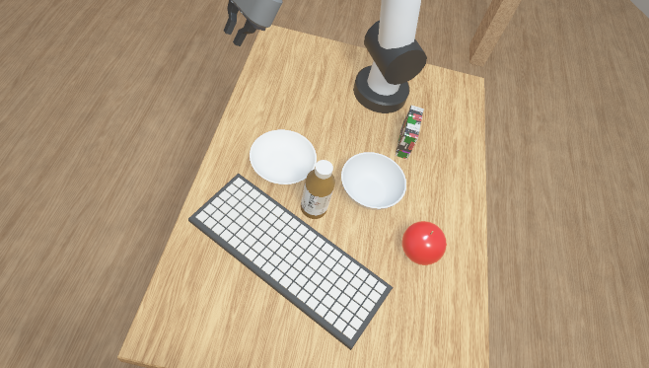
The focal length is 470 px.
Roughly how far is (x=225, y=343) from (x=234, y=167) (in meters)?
0.33

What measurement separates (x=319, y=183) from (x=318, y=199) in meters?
0.04

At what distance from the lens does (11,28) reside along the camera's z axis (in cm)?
203.4

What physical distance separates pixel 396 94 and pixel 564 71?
1.83 metres

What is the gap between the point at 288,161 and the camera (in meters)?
0.94

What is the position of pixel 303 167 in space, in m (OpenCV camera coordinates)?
(-0.043, -0.034, 0.938)

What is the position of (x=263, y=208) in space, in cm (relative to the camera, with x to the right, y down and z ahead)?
(-11.1, 4.5, 86.4)

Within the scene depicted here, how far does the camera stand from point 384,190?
0.94m

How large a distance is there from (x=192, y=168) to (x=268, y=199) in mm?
1001

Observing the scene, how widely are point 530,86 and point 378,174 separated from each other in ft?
5.69

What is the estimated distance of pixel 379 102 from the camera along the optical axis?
3.370 ft

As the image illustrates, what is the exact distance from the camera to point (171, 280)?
0.79 metres

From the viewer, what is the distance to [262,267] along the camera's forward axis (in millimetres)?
803

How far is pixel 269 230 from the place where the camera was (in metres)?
0.84

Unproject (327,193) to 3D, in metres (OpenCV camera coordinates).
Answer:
(0.006, 0.017, 0.817)

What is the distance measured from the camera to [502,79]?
7.661 ft

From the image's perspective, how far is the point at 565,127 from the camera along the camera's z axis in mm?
2215
